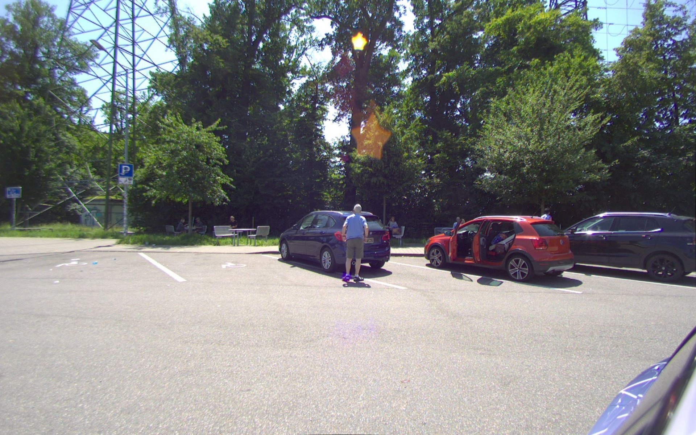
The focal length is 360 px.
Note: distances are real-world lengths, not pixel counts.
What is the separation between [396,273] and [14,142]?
31.0m

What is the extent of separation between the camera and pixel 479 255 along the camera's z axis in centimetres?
859

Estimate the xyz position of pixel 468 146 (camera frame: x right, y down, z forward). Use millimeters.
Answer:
(8692, -4507, 25083)

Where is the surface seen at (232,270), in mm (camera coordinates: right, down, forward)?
(-2888, 1425, 9362)

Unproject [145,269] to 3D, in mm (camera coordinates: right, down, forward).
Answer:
(-5241, 1419, 9512)

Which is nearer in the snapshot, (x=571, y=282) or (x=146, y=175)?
(x=571, y=282)

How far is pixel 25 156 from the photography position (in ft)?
88.6

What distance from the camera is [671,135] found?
65.3ft

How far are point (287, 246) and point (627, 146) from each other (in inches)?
764

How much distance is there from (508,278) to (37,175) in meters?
32.8

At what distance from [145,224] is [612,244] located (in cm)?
3275

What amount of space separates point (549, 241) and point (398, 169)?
1012cm

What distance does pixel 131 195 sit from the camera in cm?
3084

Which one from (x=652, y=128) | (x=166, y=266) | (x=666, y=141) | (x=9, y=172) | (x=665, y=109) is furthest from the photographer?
(x=9, y=172)

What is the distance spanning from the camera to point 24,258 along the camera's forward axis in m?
11.5

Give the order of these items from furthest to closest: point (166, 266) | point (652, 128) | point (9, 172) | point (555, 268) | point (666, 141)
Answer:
point (9, 172) > point (652, 128) > point (666, 141) > point (166, 266) > point (555, 268)

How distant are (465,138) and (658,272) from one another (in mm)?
19228

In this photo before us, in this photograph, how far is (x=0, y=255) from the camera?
40.6 ft

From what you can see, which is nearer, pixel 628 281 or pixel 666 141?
pixel 628 281

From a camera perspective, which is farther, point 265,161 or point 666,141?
point 265,161

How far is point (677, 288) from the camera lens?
7.42 metres

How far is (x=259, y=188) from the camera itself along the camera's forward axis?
86.4 feet

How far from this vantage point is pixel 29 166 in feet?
87.3
